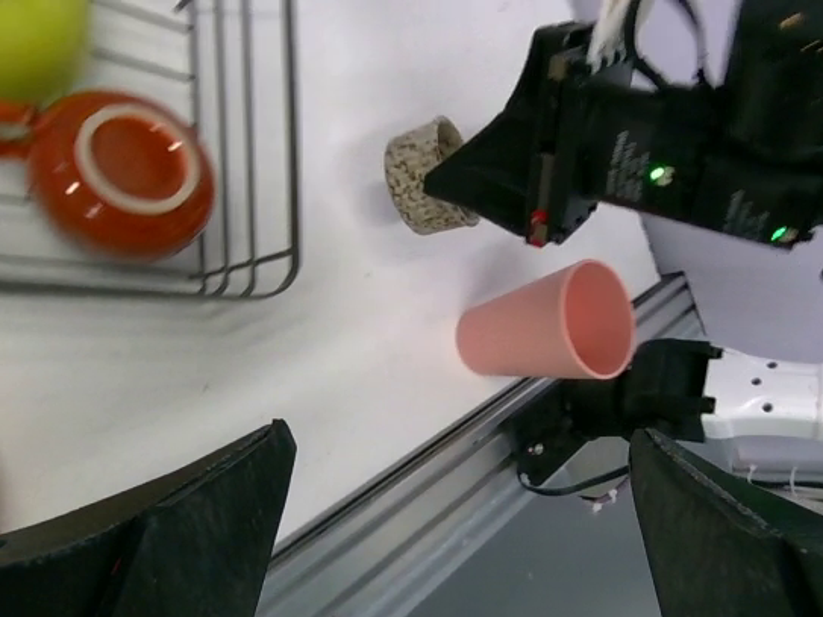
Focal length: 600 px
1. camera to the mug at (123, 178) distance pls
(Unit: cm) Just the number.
26.9
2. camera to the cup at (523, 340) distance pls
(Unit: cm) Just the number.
44.0
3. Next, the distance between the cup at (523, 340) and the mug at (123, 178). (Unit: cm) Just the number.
26.7
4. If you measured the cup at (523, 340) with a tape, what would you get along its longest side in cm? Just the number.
14.1
